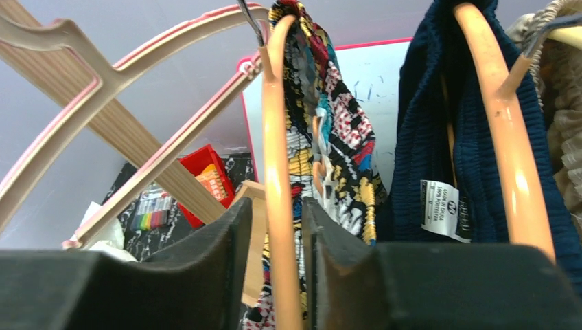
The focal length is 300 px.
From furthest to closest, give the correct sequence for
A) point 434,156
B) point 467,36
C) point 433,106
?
point 434,156, point 433,106, point 467,36

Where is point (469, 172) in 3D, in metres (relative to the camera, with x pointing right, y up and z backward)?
(0.109, -0.003, -0.180)

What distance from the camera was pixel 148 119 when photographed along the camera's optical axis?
0.82 metres

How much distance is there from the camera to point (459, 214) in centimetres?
18.2

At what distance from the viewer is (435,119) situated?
0.22m

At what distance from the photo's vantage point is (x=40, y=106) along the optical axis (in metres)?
0.74

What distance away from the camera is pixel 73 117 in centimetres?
24.9

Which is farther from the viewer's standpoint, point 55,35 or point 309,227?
point 55,35

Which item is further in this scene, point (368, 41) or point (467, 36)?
point (368, 41)

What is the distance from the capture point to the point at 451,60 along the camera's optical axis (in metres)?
0.19

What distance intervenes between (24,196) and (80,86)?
0.462ft

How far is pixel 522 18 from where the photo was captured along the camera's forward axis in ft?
0.62

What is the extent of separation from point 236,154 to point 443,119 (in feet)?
2.21

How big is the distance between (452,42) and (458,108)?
0.154 ft

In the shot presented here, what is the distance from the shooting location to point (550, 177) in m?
0.15

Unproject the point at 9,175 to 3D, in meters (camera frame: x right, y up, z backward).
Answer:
(-0.227, -0.006, -0.237)

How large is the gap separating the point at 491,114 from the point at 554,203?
68 millimetres
